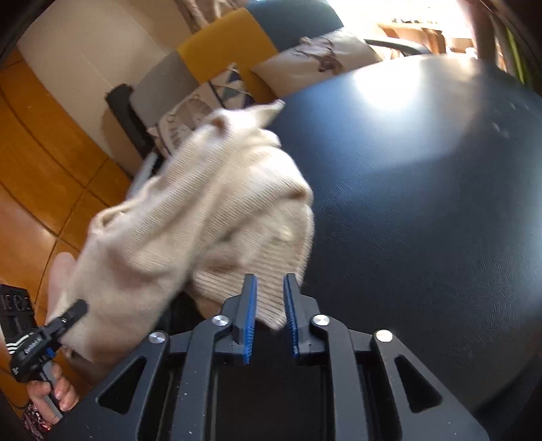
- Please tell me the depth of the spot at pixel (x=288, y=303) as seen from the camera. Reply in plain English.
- That's 88 millimetres.
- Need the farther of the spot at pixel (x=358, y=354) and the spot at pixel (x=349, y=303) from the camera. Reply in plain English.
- The spot at pixel (x=349, y=303), by depth.
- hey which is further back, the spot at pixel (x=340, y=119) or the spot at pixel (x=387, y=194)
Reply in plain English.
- I'd go with the spot at pixel (x=340, y=119).
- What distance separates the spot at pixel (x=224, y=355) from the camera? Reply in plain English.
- It's 64 millimetres away.
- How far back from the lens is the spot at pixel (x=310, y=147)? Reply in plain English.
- 261 millimetres from the camera.
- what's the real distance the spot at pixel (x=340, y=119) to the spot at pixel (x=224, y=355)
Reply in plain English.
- My estimate is 312 millimetres.
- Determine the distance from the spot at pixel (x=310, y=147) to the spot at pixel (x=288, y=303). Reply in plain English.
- Around 227 millimetres.
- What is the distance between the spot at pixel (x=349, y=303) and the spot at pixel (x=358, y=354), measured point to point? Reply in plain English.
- I get 83 millimetres.
